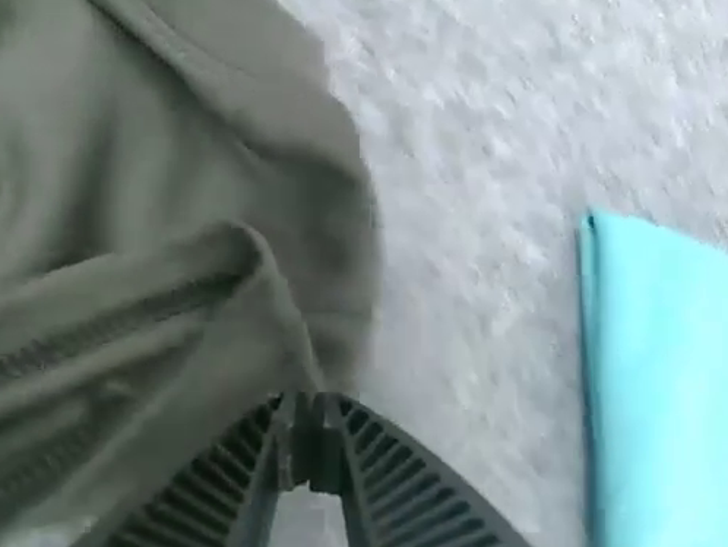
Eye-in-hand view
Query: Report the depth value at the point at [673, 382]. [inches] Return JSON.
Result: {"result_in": 8.9}
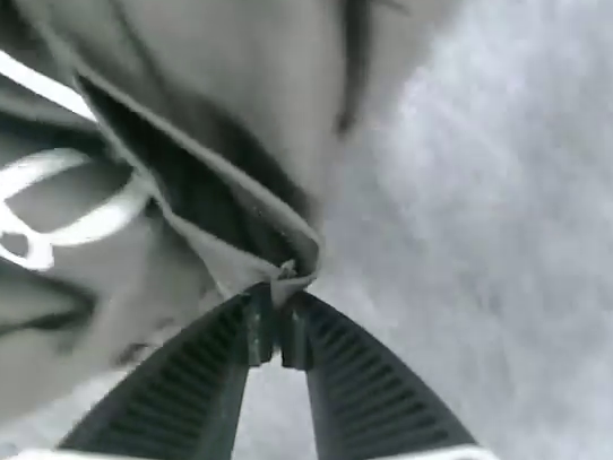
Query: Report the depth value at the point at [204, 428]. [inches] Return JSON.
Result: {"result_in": 3.5}
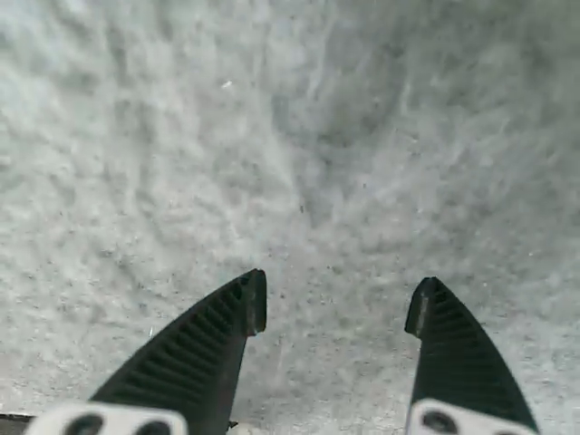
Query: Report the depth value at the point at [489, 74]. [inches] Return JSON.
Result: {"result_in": 4.2}
